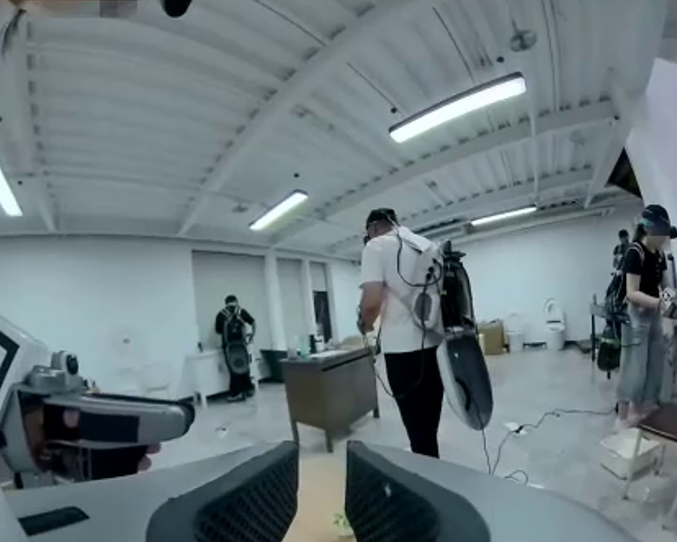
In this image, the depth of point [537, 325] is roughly 420.4cm.
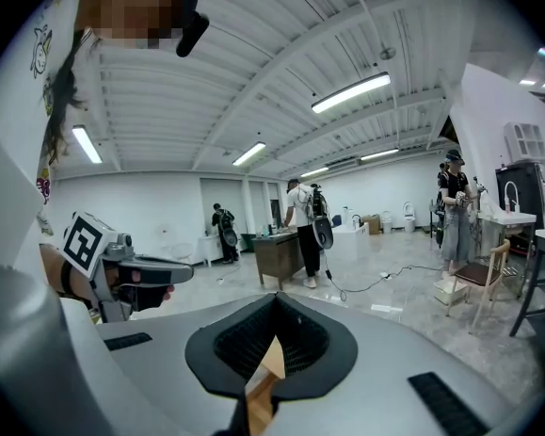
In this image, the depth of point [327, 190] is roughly 576.9cm.
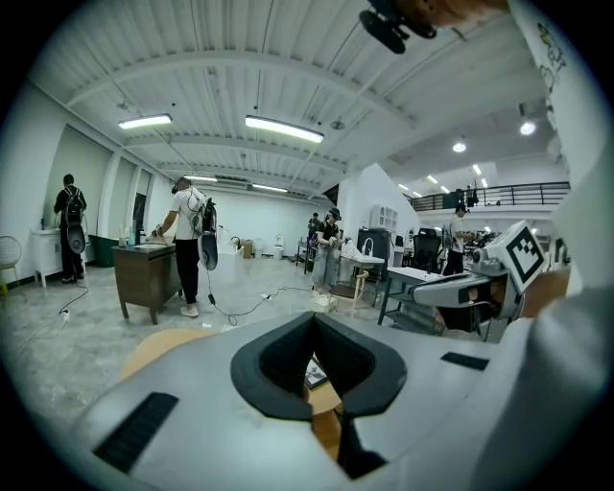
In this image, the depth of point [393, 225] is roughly 420.2cm.
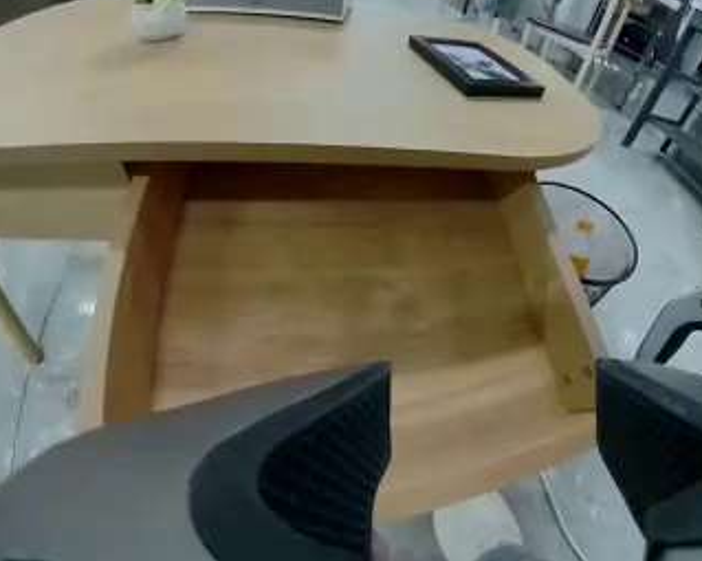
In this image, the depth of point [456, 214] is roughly 32.7cm.
